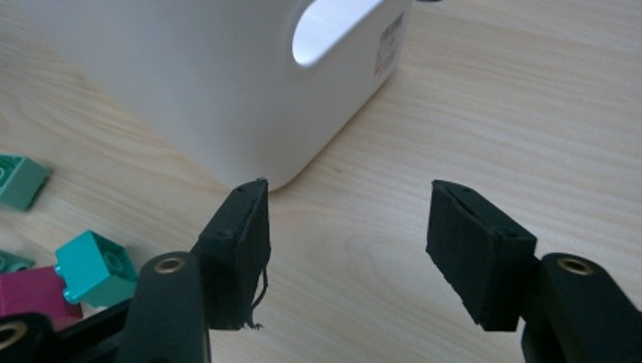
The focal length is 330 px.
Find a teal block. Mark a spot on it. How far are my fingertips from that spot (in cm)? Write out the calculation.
Where the fingertips would meet: at (346, 200), depth ≈ 11.2 cm
Teal block: at (94, 268), depth ≈ 16.1 cm
Ahead = object depth - fingertip depth = 16.1 - 11.2 = 4.9 cm
Right of the fingertips ≈ -12.0 cm
Down from the fingertips ≈ 3.7 cm
Total distance = √(ahead² + right² + down²) = √(4.9² + (-12.0)² + 3.7²) = 13.5 cm
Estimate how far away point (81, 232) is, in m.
0.206
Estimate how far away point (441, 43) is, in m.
0.267
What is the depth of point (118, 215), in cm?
20.9
